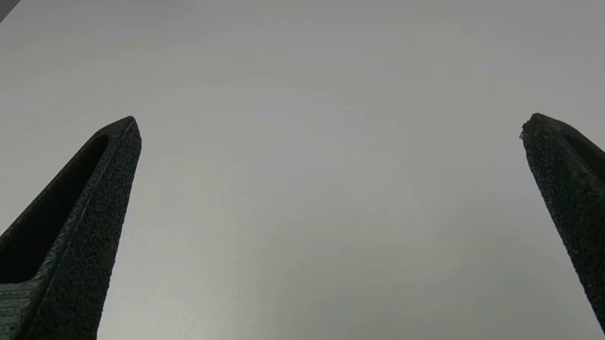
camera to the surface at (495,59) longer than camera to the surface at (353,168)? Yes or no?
yes
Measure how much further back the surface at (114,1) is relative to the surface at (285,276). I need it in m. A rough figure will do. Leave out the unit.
0.20
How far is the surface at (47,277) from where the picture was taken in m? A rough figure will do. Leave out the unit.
0.07
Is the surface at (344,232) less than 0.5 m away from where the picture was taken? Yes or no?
yes
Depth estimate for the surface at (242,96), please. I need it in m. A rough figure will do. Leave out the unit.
0.34
